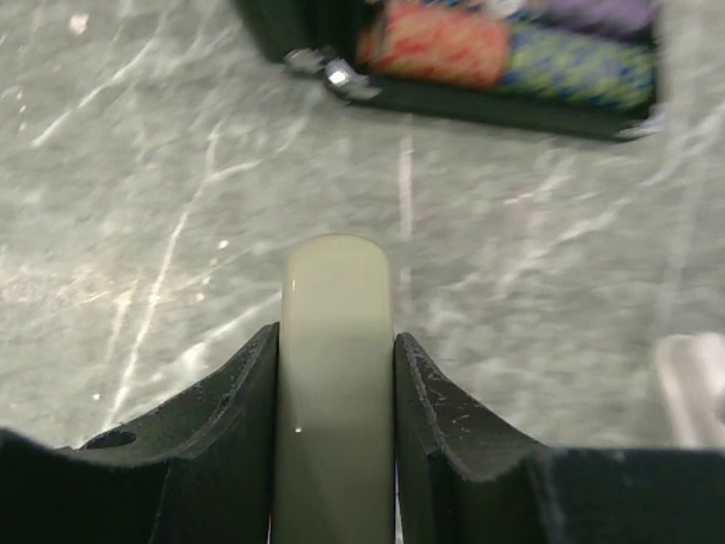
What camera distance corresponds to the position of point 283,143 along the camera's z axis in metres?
0.302

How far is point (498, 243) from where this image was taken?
329 millimetres

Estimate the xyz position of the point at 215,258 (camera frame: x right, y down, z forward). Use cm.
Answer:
(-7.6, -0.7, 28.4)

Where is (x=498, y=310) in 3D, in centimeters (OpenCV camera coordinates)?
(8.0, 2.3, 32.3)

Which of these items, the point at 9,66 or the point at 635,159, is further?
the point at 635,159

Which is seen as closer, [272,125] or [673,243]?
[272,125]

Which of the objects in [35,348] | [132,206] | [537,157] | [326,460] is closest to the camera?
[326,460]

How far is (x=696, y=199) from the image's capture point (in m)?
0.374

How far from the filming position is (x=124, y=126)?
0.922ft

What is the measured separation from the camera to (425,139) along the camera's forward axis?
326 millimetres

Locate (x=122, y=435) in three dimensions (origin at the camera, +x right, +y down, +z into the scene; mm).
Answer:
(-34, 23, 78)

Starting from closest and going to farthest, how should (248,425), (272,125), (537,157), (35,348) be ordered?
1. (248,425)
2. (35,348)
3. (272,125)
4. (537,157)

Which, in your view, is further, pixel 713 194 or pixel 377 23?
pixel 713 194

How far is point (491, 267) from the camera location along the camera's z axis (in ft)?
1.068

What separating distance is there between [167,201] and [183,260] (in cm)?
3.1

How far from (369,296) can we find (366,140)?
7.86 inches

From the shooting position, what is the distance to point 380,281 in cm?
13.5

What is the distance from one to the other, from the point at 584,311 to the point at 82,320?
28.3 cm

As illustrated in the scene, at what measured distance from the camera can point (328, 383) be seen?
0.126 metres

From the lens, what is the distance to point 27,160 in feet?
0.875

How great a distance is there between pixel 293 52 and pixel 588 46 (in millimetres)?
172

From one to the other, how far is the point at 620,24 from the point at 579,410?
232 mm

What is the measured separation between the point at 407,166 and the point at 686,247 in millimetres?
203
